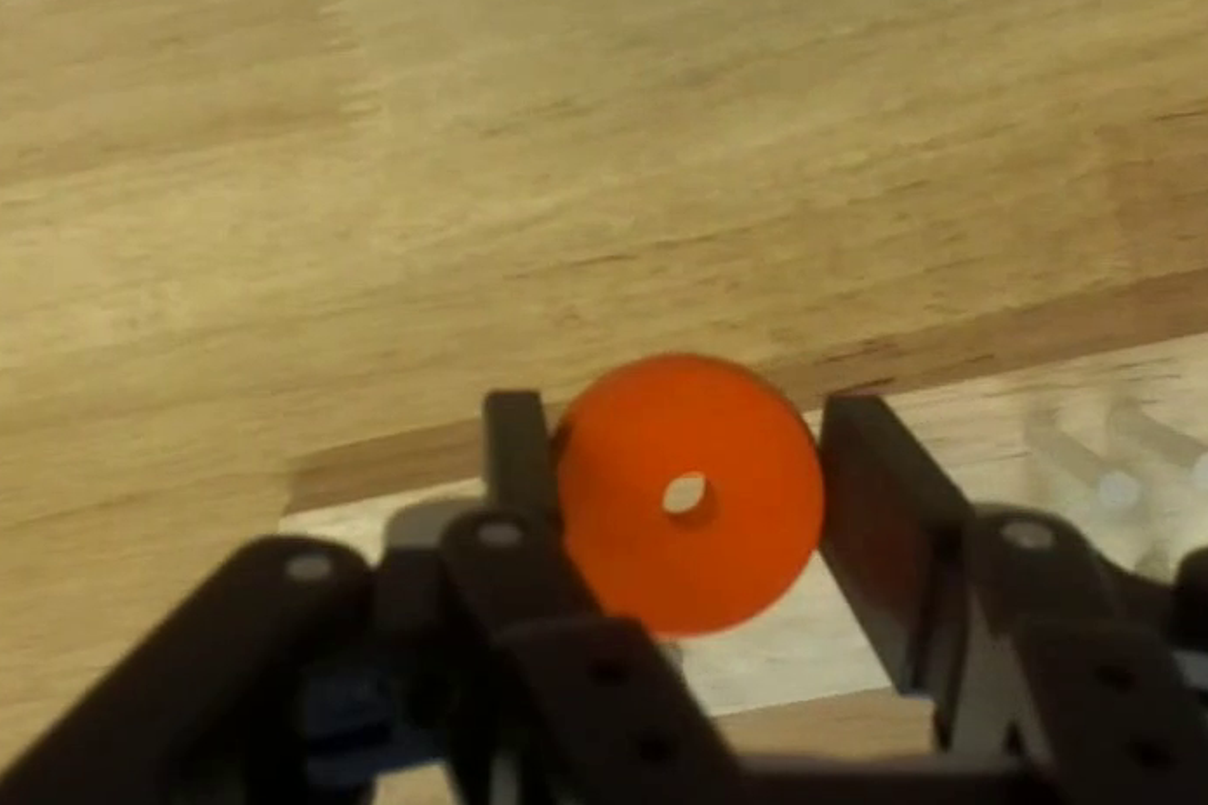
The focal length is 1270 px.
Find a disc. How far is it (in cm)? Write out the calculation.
Position in the image: (697, 571)
Endpoints: (677, 354), (703, 633)
Size in the image = √((703 − 677)² + (633 − 354)²) = 280 px
Physical size ≈ 3.6 cm
Depth = focal length × physical size / size in the image = 1270 × 3.6 / 280 = 16.3 cm
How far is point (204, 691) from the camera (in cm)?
10.1
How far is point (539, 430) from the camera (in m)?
0.15
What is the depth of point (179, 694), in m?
0.10
